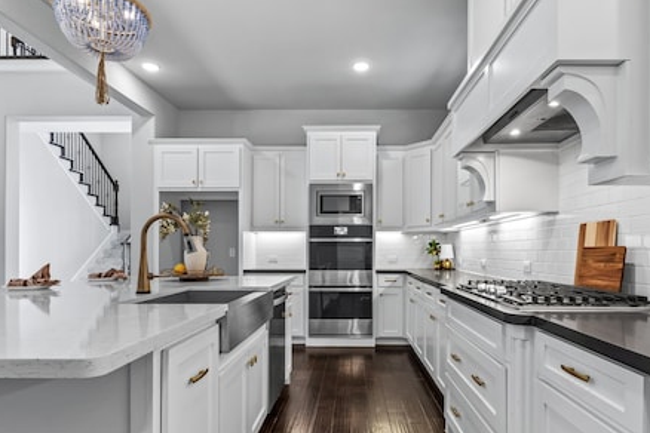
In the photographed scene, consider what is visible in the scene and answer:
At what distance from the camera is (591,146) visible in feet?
4.84

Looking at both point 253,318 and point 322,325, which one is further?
point 322,325

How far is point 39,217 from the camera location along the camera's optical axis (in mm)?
6502

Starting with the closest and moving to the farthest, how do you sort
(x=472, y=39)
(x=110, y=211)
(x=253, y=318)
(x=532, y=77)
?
(x=532, y=77) < (x=253, y=318) < (x=472, y=39) < (x=110, y=211)

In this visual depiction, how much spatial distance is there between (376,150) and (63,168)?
550cm

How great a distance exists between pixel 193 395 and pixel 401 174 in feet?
14.3

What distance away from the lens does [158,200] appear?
542cm

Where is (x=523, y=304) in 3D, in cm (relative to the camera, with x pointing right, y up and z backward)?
(79, -35, -158)

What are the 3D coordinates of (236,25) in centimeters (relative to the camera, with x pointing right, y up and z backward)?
(-77, 167, -391)

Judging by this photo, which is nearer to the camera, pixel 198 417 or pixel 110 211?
pixel 198 417

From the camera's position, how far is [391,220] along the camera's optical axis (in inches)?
212

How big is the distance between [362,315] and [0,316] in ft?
13.1

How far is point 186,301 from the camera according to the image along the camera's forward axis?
2593 millimetres

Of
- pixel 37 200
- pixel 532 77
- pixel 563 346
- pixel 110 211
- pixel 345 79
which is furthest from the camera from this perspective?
pixel 110 211

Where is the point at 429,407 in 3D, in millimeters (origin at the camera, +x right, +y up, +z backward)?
(811, -1471, -3030)

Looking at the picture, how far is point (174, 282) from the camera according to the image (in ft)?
9.58

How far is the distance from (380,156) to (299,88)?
4.29ft

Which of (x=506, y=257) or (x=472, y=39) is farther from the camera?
(x=506, y=257)

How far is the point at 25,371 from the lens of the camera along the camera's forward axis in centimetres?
90

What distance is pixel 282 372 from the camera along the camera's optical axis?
3.30 metres

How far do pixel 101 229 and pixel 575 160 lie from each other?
825cm

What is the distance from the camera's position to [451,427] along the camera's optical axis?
2.47 meters

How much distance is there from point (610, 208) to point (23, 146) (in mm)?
7297
